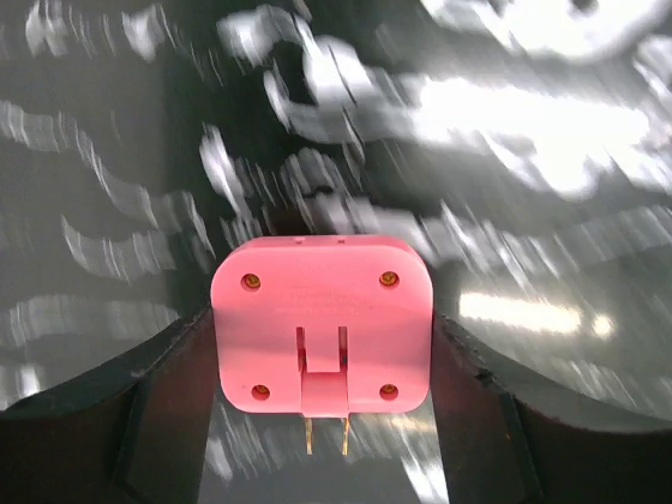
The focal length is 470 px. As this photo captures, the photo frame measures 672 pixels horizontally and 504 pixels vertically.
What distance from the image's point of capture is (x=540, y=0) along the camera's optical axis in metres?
0.139

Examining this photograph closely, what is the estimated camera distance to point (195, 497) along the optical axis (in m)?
0.116

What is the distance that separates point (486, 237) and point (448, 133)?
1.45 inches

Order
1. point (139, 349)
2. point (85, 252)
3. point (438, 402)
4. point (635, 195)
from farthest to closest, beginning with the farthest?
point (85, 252), point (635, 195), point (438, 402), point (139, 349)

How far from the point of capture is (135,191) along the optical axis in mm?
164

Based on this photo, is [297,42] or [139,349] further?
[297,42]

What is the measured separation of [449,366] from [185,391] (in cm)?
6.5

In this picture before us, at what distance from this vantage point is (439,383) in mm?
131

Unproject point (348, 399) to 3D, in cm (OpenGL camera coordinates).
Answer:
(0.4, -4.5, -14.2)

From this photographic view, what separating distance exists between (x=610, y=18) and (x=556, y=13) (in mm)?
16

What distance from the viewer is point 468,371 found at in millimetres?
103

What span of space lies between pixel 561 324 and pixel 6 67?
0.689 ft

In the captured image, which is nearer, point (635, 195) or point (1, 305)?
point (635, 195)

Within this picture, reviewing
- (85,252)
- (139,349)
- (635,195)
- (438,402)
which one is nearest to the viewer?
(139,349)

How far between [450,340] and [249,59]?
0.106 metres

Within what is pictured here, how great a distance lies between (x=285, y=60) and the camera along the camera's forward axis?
0.488 feet

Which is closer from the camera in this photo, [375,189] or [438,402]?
[438,402]

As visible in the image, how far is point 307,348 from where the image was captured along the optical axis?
13.8cm

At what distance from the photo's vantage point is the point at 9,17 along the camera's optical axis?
152 millimetres

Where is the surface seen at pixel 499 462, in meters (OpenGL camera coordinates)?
(0.030, -0.039, -0.085)

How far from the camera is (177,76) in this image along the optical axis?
0.153 m

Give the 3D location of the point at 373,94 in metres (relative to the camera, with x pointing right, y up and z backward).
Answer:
(0.012, 0.050, -0.149)

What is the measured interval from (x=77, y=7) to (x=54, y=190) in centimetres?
6.1
